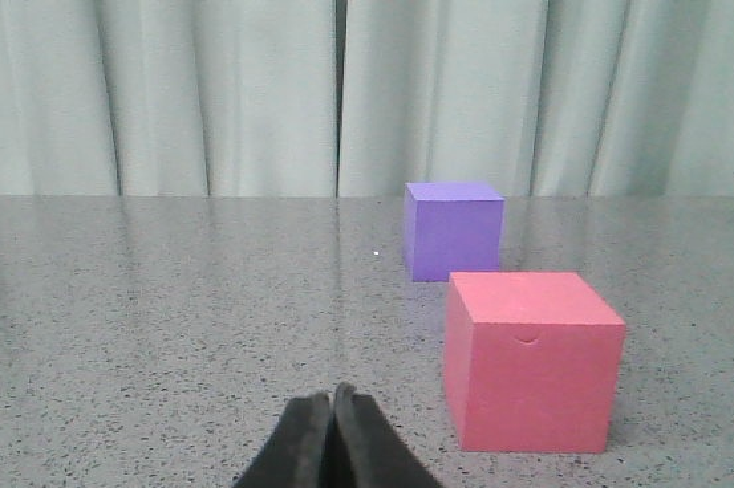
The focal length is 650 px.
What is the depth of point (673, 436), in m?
0.287
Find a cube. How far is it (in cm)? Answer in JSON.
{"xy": [534, 341], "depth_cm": 25.7}
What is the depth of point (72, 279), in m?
0.481
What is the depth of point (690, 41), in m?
0.677
